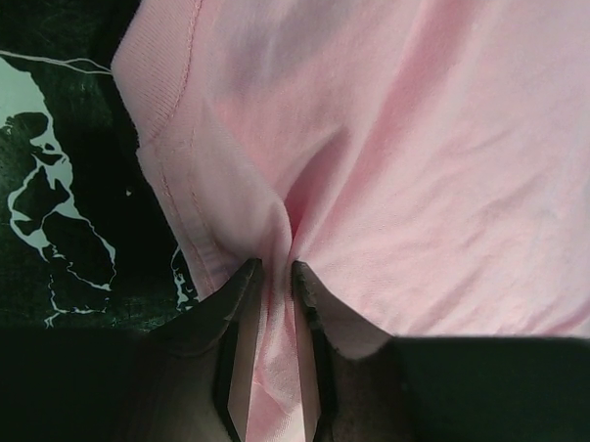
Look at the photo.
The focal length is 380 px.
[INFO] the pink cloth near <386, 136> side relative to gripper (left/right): right
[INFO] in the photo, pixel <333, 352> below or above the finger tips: below
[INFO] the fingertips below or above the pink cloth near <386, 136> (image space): below
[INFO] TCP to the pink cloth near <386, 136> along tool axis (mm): 49
